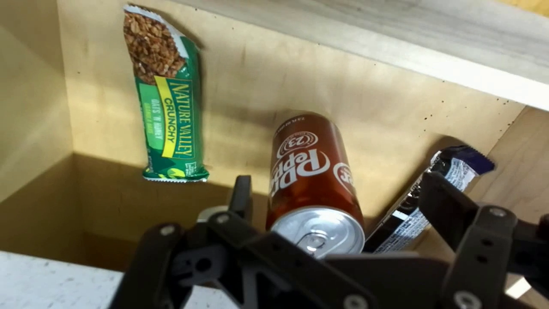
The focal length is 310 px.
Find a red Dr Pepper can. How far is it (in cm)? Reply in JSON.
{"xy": [313, 213], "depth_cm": 15.7}
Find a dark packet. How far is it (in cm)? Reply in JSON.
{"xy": [458, 161], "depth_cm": 24.7}
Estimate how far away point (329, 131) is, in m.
0.223
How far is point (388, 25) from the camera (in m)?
0.106
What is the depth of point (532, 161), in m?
0.221
